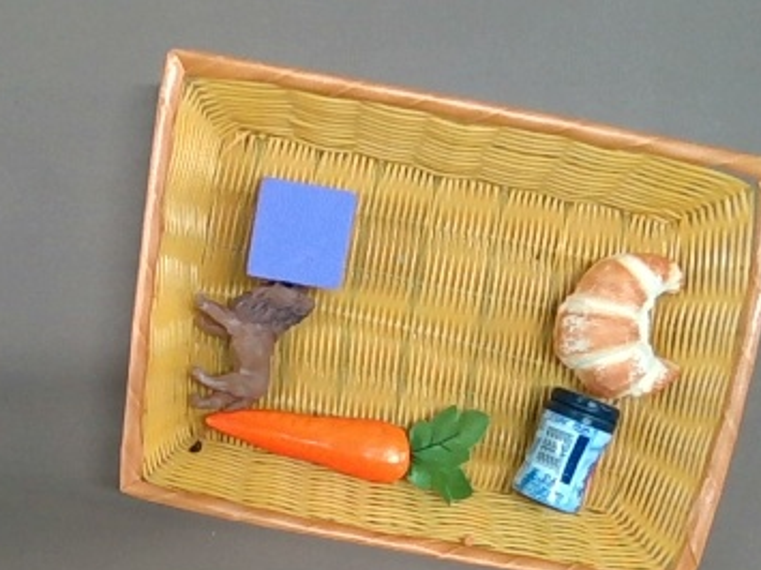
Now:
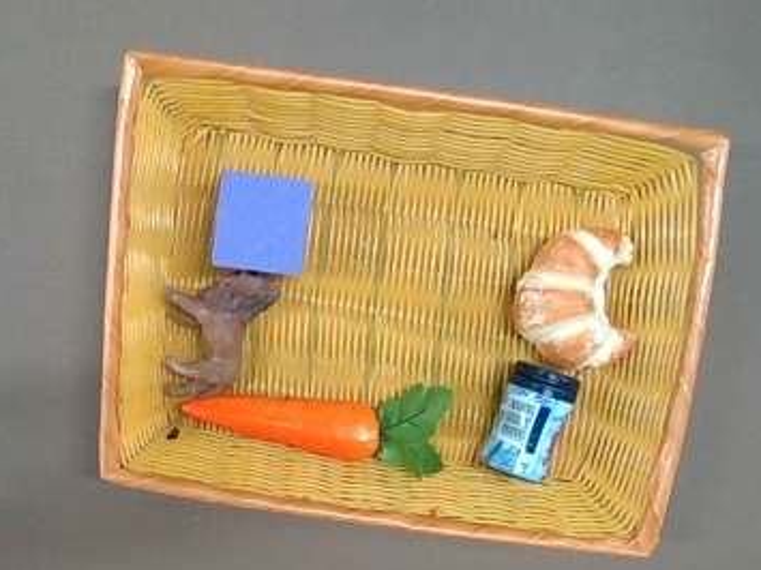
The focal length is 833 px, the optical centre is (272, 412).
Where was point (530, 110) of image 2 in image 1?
[586, 129]
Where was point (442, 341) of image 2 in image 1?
[478, 363]
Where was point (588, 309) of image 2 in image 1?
[633, 337]
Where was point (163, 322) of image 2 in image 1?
[191, 331]
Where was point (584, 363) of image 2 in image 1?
[624, 392]
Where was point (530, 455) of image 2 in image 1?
[565, 485]
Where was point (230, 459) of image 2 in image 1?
[254, 476]
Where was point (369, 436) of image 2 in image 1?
[399, 457]
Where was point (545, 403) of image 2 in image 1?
[584, 432]
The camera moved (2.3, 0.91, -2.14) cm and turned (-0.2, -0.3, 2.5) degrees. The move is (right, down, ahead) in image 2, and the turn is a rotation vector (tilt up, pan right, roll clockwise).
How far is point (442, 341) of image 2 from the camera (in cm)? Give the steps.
Match in image 1: (478, 363)
Lens distortion: small
With the camera's turn undone = (478, 363) rotated by (0.2, 0.3, -2.5) degrees = (480, 351)
Shift in x = 480 - 442 = 38 px
Pixels from centre = 480 - 272 = 208 px
Depth = (focal length * move right - pixels from centre * move ahead) / shift = (833 * 2.3 - 208 * (-2.14)) / 38 = (1915.9 - (-445.12)) / 38 = 2361.02 / 38 = 62.1 cm
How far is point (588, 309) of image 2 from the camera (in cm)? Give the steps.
Match in image 1: (633, 337)
Lens distortion: small
With the camera's turn undone = (633, 337) rotated by (0.2, 0.3, -2.5) degrees = (635, 318)
Shift in x = 635 - 588 = 47 px
Pixels from centre = 635 - 272 = 363 px
Depth = (focal length * move right - pixels from centre * move ahead) / shift = (833 * 2.3 - 363 * (-2.14)) / 47 = (1915.9 - (-776.82)) / 47 = 2692.72 / 47 = 57.3 cm
